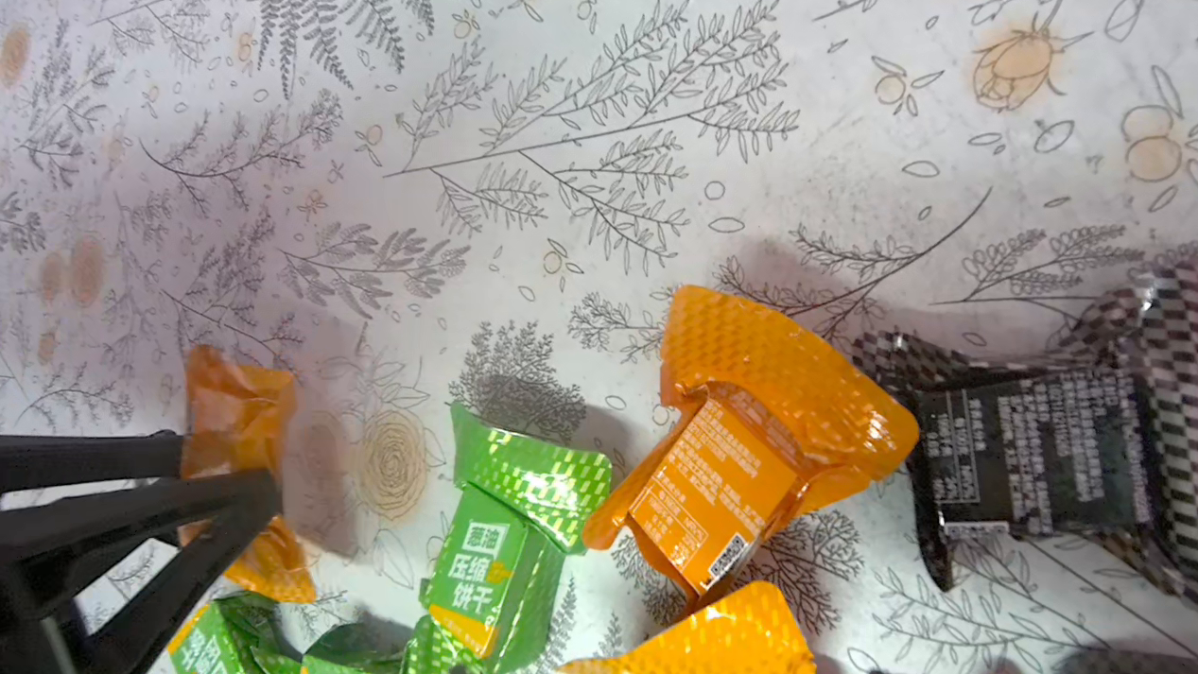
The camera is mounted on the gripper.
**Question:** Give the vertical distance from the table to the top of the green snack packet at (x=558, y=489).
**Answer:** 24 mm

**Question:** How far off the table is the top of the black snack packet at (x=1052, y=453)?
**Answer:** 20 mm

